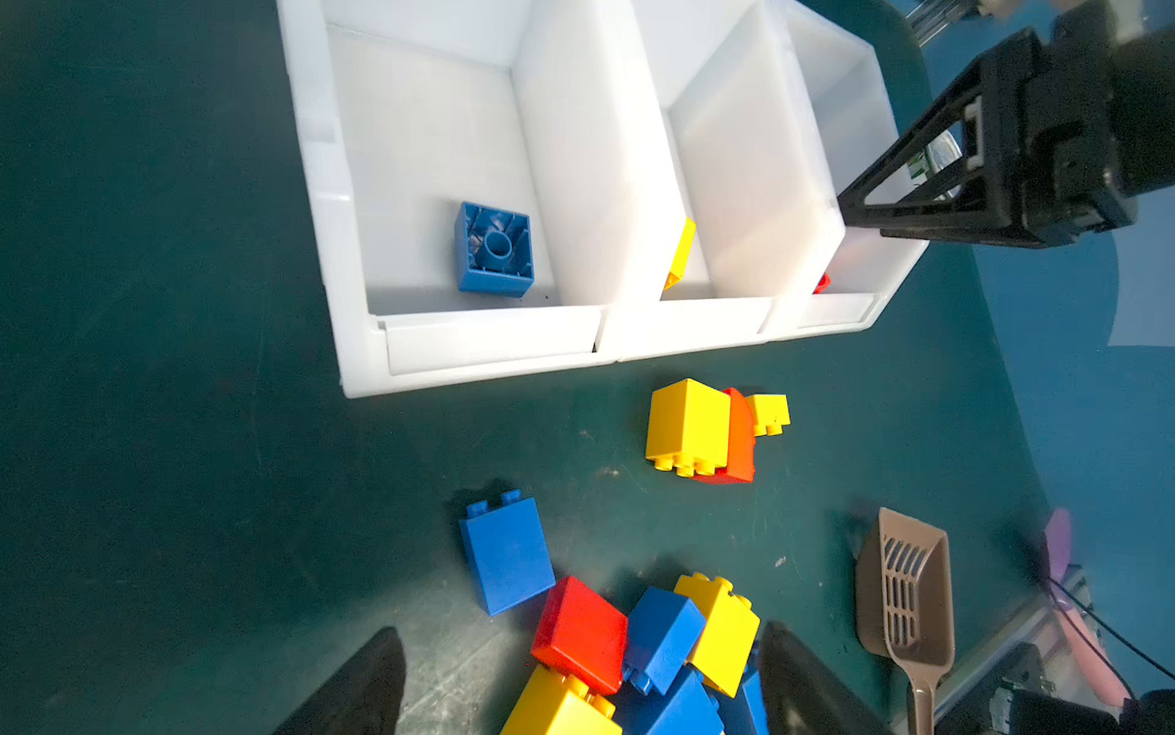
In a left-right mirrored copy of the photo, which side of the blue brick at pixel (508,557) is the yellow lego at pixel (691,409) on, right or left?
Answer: Left.
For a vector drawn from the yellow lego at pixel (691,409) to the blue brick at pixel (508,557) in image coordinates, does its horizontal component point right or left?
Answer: Left.
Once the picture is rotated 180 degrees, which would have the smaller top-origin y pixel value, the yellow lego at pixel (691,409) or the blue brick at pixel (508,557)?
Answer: The blue brick.
